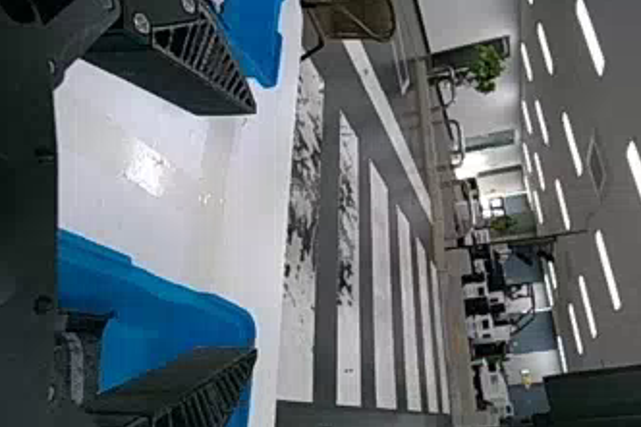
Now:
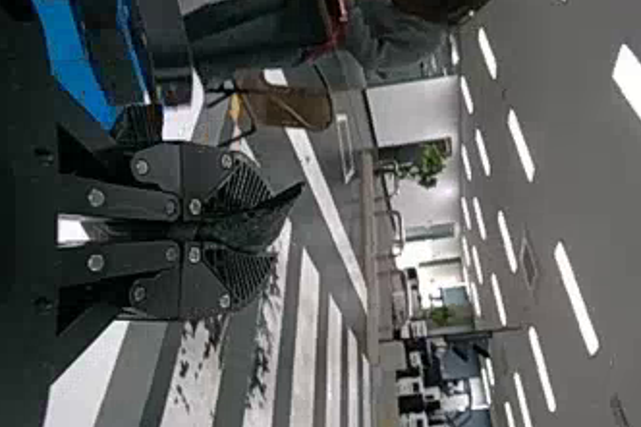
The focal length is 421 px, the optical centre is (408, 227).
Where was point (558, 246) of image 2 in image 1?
[630, 145]
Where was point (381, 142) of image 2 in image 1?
[433, 47]
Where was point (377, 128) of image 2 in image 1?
[429, 32]
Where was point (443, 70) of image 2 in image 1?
out of view
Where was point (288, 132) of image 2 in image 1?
[346, 44]
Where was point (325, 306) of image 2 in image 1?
[394, 216]
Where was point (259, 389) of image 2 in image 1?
[347, 289]
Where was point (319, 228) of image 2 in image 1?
[382, 142]
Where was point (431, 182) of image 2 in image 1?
[489, 87]
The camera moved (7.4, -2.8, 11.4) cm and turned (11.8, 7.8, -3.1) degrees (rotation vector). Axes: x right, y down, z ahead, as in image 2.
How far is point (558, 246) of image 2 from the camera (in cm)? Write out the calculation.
Same point in image 1: (630, 145)
Lens distortion: small
Without the rotation = (630, 145) rotated by (-11.8, -7.8, 3.1) degrees = (560, 245)
Parallax in x = 560 − 558 = 2 px, too small to triangulate
Depth ≈ 494.7 cm
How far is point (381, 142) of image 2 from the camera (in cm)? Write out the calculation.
Same point in image 1: (433, 47)
Lens distortion: small
Without the rotation = (433, 47) rotated by (-11.8, -7.8, 3.1) degrees = (383, 143)
Parallax in x = 383 − 381 = 2 px, too small to triangulate
Depth ≈ 1030.4 cm
